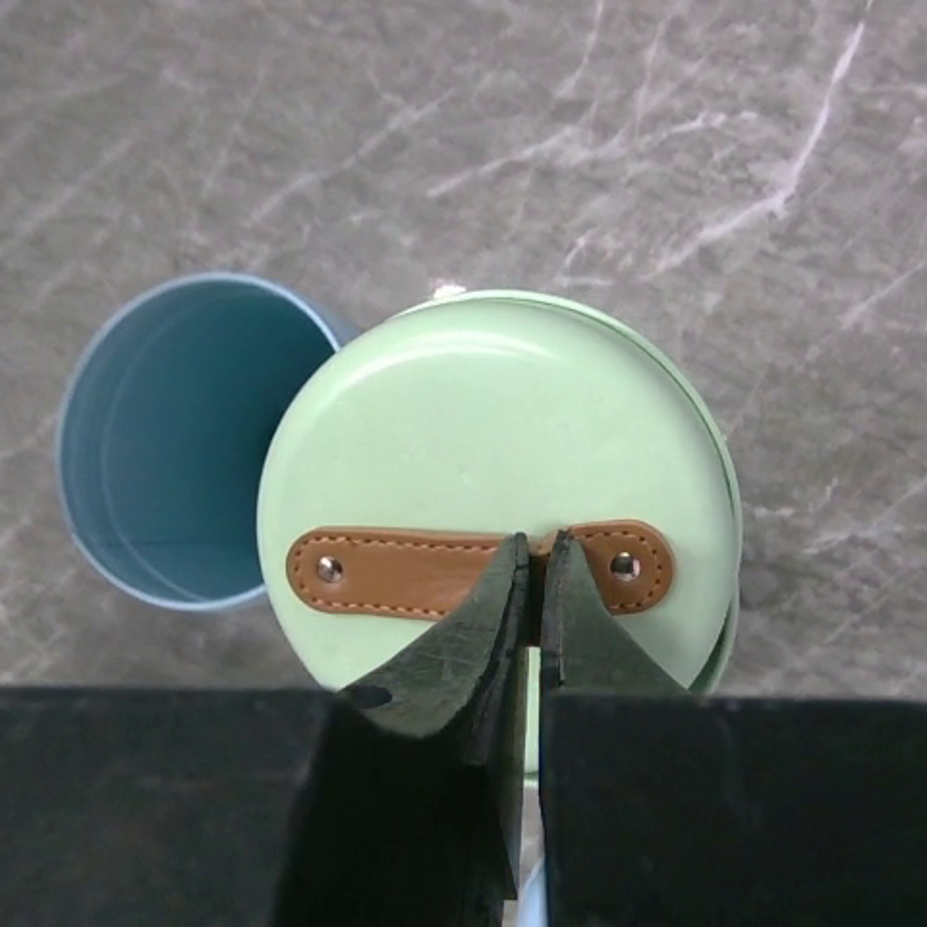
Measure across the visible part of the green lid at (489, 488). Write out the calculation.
Physical size ≈ 10.0 cm
Edge pixels: (261, 490), (736, 487)
Size in pixels = √((736 - 261)² + (490 - 487)²) = 475 px
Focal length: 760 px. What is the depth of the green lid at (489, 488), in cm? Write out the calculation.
Distance from the camera = focal length × physical size / size in pixels = 760 × 10.0 / 475 = 16.0 cm
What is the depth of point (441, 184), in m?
0.393
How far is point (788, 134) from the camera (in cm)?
36.5
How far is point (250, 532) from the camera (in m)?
0.319
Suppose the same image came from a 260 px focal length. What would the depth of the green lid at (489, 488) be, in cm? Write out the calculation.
Distance from the camera = focal length × physical size / size in pixels = 260 × 10.0 / 475 = 5.5 cm
